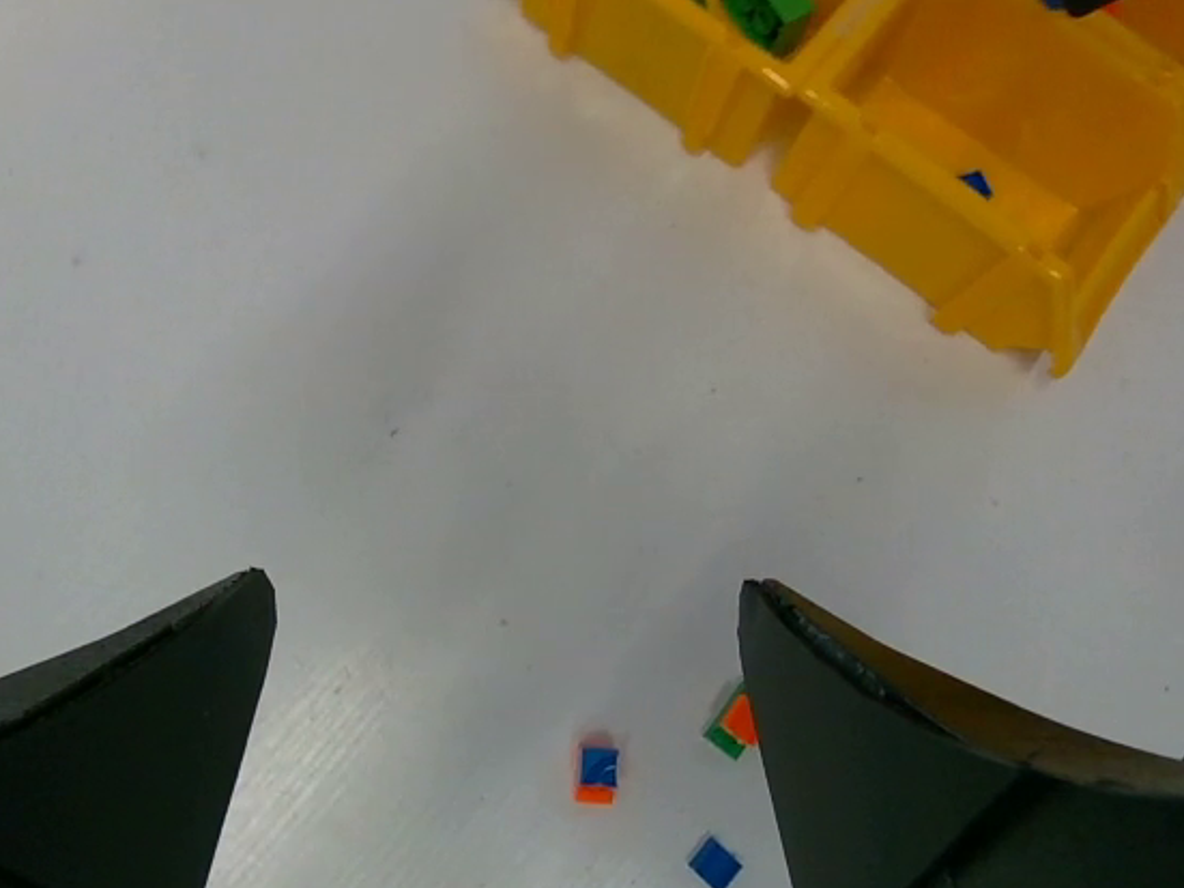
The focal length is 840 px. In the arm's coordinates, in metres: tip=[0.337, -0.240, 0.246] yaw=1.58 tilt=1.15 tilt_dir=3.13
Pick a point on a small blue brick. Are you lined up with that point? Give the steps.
Small blue brick: pixel (714, 863)
Spot straight below the gripper: (499, 672)
Offset right in the image: about 0.093 m
Offset up in the image: about -0.079 m
Image right, in the arm's axes = (cos(yaw), sin(yaw)) = (cos(1.58), sin(1.58)) = (-0.009, 1.000)
Image up, in the arm's axes = (-sin(yaw), cos(yaw)) = (-1.000, -0.009)
Move = offset right * image right + offset up * image up = 0.093 * (-0.009, 1.000) + (-0.079) * (-1.000, -0.009) = (0.078, 0.094) m
Target = tip + move = (0.337, -0.240) + (0.078, 0.094) = (0.415, -0.146) m
Distance to move = sqrt(0.078^2 + 0.094^2) = 0.122 m
Lined up (within 0.02 m)? 0.122 >= 0.02, so no
